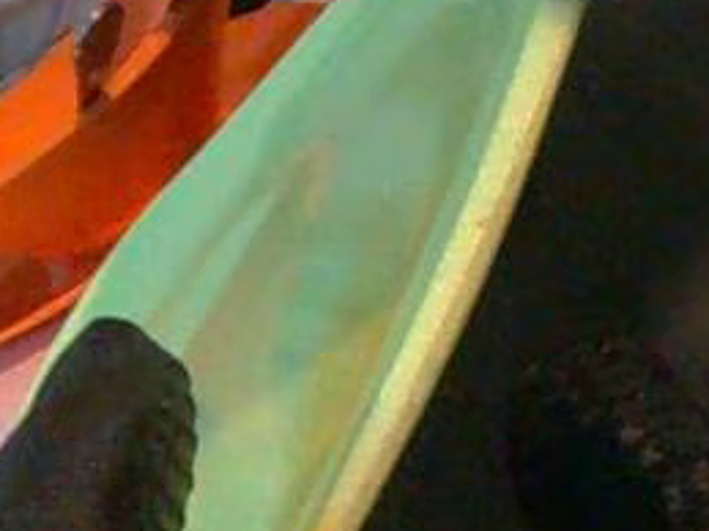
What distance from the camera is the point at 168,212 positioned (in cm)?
27.7

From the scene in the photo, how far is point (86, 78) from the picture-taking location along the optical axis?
1.158 feet

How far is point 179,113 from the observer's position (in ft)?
1.30

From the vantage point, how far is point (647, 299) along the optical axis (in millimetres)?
410

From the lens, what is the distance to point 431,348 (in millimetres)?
82

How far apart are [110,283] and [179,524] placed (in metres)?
0.21

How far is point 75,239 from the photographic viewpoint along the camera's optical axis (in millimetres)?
409

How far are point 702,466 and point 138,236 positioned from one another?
22.5 centimetres

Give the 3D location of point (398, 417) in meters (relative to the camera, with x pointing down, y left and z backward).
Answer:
(0.011, -0.003, -0.081)

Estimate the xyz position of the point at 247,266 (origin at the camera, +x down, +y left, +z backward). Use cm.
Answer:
(0.0, 2.1, -21.7)

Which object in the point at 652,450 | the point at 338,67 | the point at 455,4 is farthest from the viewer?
the point at 338,67

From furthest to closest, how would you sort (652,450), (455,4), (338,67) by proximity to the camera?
(338,67) > (455,4) > (652,450)

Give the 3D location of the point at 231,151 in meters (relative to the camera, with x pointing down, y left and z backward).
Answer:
(-0.026, 0.029, -0.256)

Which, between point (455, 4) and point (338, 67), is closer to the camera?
point (455, 4)

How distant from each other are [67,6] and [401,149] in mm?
522

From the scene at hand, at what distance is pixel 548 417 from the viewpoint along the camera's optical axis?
0.09 meters

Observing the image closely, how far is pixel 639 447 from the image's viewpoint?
78 mm

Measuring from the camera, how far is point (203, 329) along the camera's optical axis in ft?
0.73

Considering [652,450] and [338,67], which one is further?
[338,67]

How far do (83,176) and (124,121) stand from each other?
2.5cm

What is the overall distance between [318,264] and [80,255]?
25.5cm

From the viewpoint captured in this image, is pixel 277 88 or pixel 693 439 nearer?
pixel 693 439
